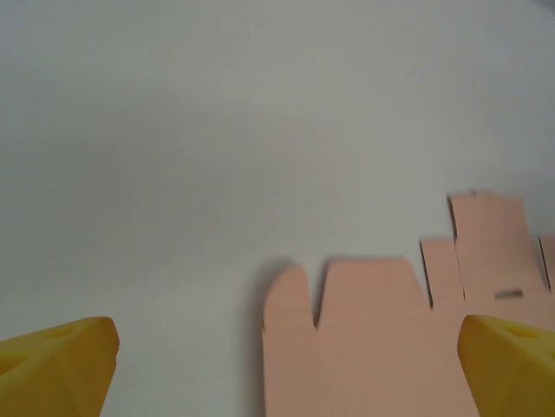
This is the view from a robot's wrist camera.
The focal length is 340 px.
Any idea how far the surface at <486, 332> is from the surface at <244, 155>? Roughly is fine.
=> 0.16 m
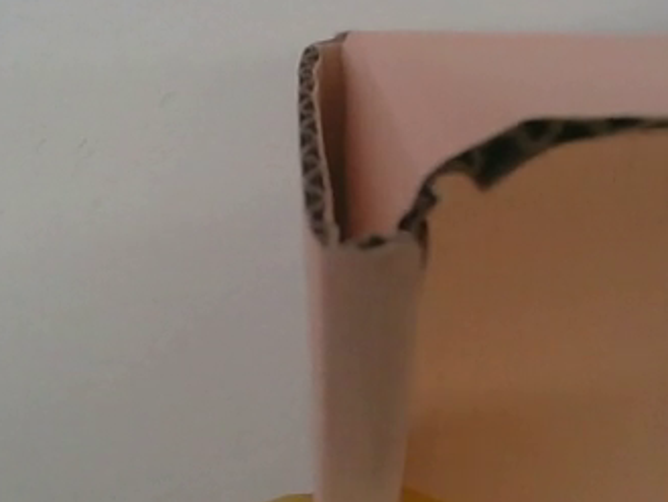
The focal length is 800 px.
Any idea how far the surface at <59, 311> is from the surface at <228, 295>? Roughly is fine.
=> 0.04 m
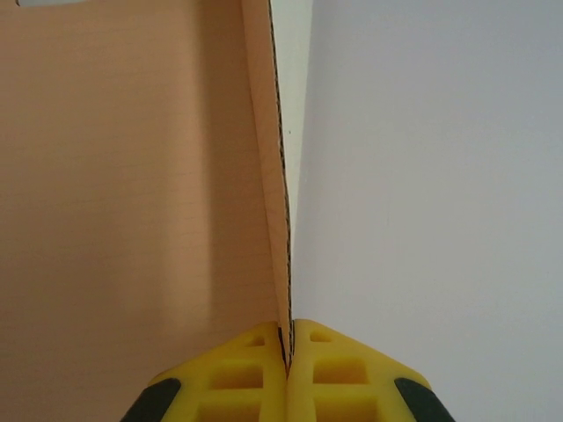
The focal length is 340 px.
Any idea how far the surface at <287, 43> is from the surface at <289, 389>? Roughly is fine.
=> 0.40 m
